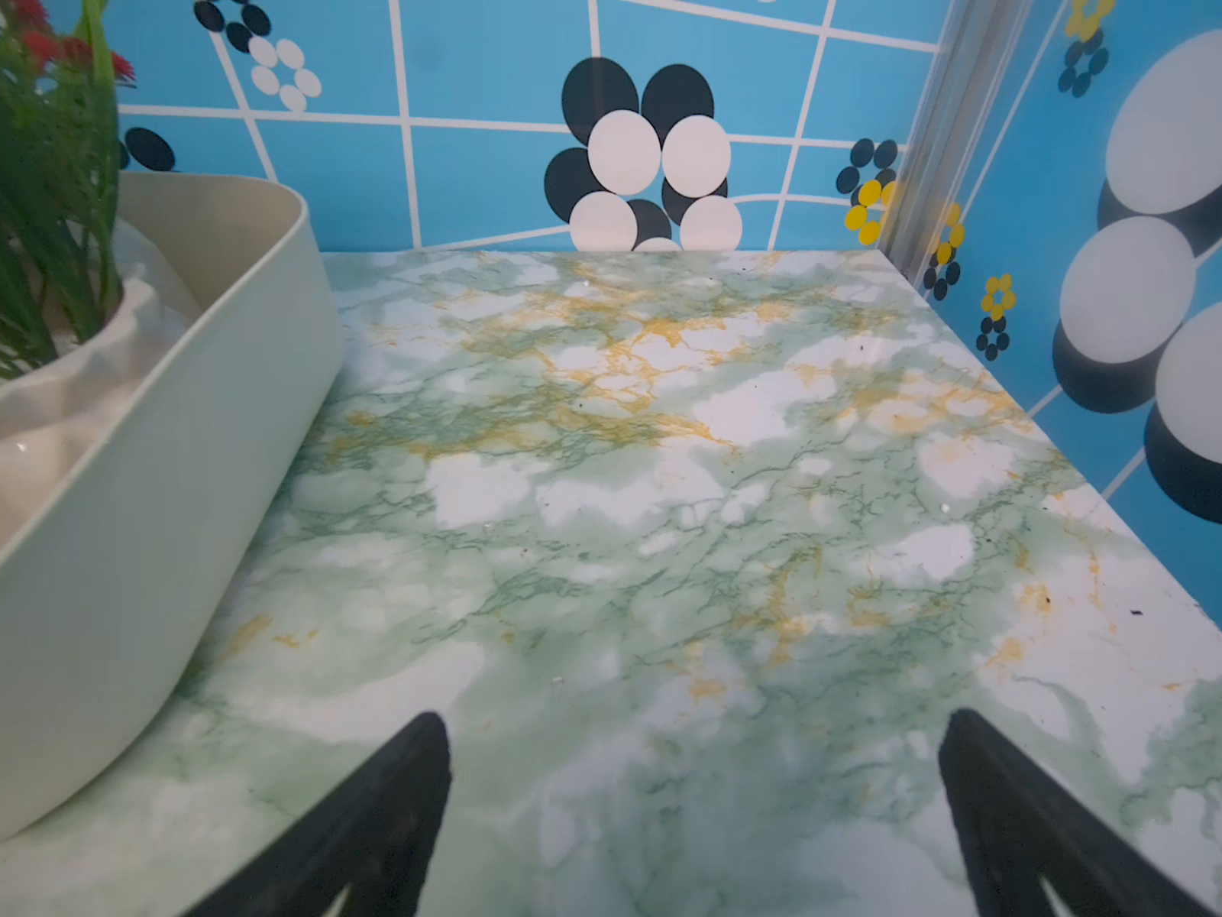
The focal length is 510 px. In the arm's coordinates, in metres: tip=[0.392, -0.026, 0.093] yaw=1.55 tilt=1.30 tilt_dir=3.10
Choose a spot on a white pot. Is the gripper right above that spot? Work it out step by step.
White pot: pixel (121, 616)
Going straight down, the gripper lands at: (658, 853)
Gap right in the image ~ -0.146 m
Gap up in the image ~ 0.034 m
Image right, in the arm's axes = (cos(yaw), sin(yaw)) = (cos(1.55), sin(1.55)) = (0.021, 1.000)
Image up, in the arm's axes = (-sin(yaw), cos(yaw)) = (-1.000, 0.021)
Move = gap right * image right + gap up * image up = -0.146 * (0.021, 1.000) + 0.034 * (-1.000, 0.021) = (-0.037, -0.145) m
Target = tip + move = (0.392, -0.026) + (-0.037, -0.145) = (0.355, -0.171) m
Distance to move = sqrt((-0.037)**2 + (-0.145)**2) = 0.150 m
Lined up (within 0.02 m)? 0.150 >= 0.02, so no
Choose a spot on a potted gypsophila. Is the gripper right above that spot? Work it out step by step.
Potted gypsophila: pixel (131, 332)
Going straight down, the gripper lands at: (658, 853)
Gap right in the image ~ -0.164 m
Gap up in the image ~ 0.094 m
Image right, in the arm's axes = (cos(yaw), sin(yaw)) = (cos(1.55), sin(1.55)) = (0.021, 1.000)
Image up, in the arm's axes = (-sin(yaw), cos(yaw)) = (-1.000, 0.021)
Move = gap right * image right + gap up * image up = -0.164 * (0.021, 1.000) + 0.094 * (-1.000, 0.021) = (-0.097, -0.162) m
Target = tip + move = (0.392, -0.026) + (-0.097, -0.162) = (0.295, -0.188) m
Distance to move = sqrt((-0.097)**2 + (-0.162)**2) = 0.189 m
Lined up (within 0.02 m)? 0.189 >= 0.02, so no
